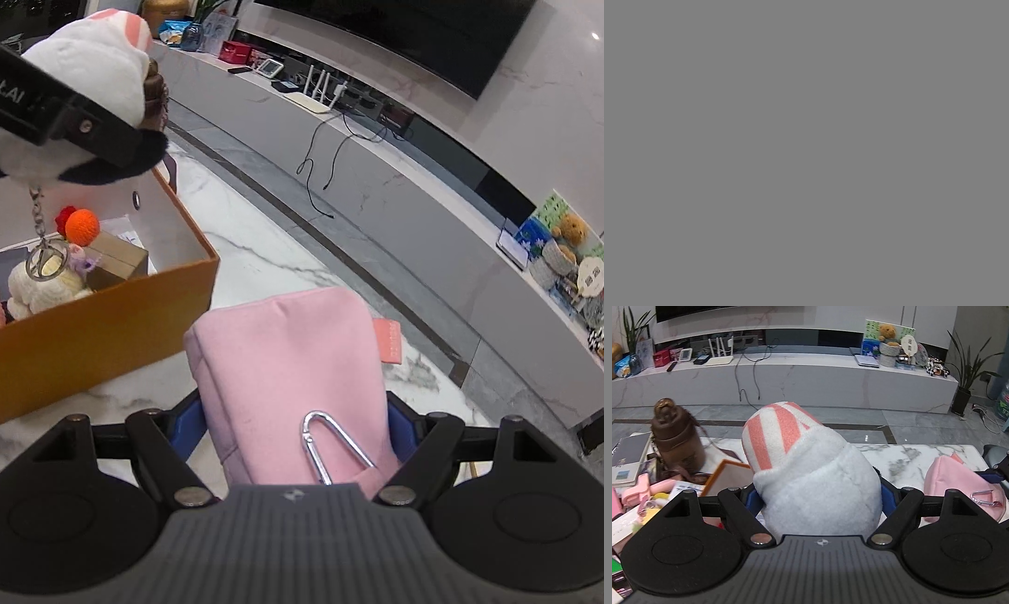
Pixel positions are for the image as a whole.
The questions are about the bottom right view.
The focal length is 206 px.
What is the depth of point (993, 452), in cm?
54.0
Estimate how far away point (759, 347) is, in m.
1.39
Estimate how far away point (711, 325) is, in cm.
124.2
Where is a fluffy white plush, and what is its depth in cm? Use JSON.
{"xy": [817, 482], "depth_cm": 9.8}
